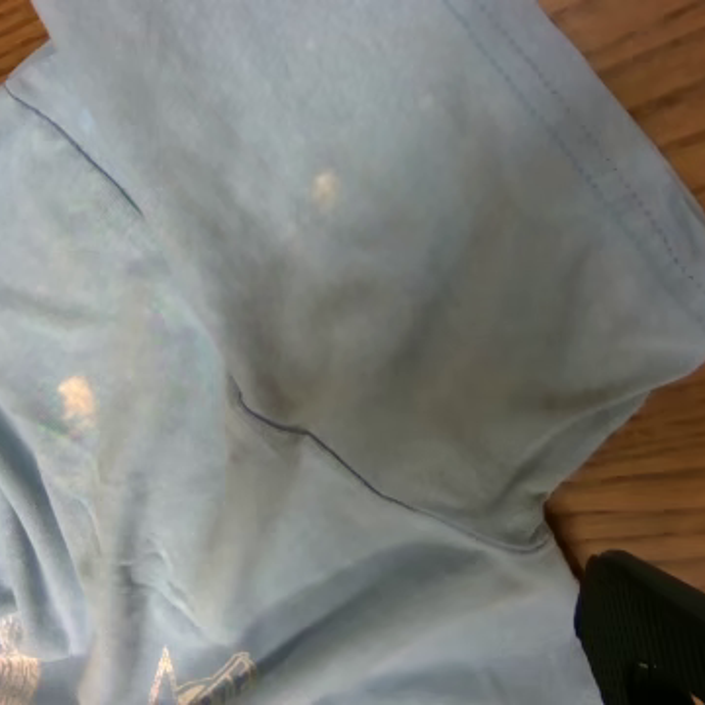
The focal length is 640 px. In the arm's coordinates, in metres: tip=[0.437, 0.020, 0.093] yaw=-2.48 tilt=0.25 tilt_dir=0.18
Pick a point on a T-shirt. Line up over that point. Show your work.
T-shirt: at (216, 341)
Going straight down, the gripper lands at: (359, 369)
Offset right in the picture ≈ -0.045 m
Offset up in the picture ≈ 0.004 m
Picture right, in the arm's axes = (cos(yaw), sin(yaw)) = (cos(-2.48), sin(-2.48)) = (-0.789, -0.614)
Picture up, in the arm's axes = (-sin(yaw), cos(yaw)) = (0.614, -0.789)
Move = offset right × picture right + offset up × picture up = -0.045 × (-0.789, -0.614) + 0.004 × (0.614, -0.789) = (0.038, 0.024) m
Goal = tip + move = (0.437, 0.020) + (0.038, 0.024) = (0.475, 0.044) m
Length of the move = √(0.038² + 0.024²) = 0.045 m
Lined up before moving (within 0.02 m)? 0.045 ≥ 0.02, so no
